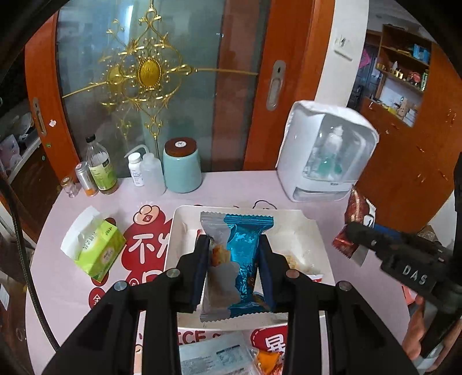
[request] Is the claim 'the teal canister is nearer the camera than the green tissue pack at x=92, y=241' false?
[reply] yes
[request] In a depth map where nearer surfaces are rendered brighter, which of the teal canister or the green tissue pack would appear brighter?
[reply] the green tissue pack
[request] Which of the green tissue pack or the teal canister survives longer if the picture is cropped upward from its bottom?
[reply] the teal canister
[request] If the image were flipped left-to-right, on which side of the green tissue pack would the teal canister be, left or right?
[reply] left
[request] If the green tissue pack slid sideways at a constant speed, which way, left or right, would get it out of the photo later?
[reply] right
